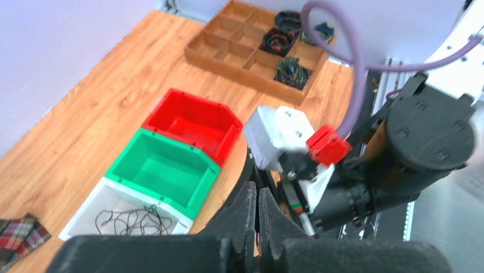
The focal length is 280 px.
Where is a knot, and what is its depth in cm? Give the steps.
Pixel: (292, 73)
Edge pixels: (277, 65), (309, 77)
Span in pixels = sqrt((309 - 277)**2 + (77 - 65)**2) = 34 px
Real span ~ 8.6 cm
Depth = focal length * real span / span in pixels = 280 * 8.6 / 34 = 70.8 cm
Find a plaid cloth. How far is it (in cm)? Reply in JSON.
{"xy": [14, 236], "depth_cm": 50.4}
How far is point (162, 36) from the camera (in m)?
0.823
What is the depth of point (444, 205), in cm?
58.3
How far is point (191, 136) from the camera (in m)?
0.646
